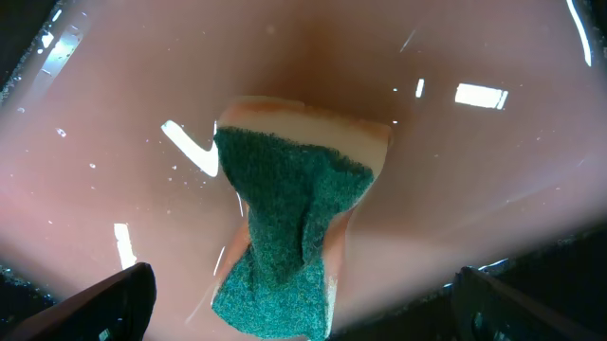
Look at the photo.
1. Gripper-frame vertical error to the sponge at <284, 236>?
Jog 0.4 inches up.
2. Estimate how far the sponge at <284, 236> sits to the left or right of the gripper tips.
Roughly 0.2 inches left for the sponge at <284, 236>.
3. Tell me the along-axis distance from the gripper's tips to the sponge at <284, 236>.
About 0.3 inches along the axis.
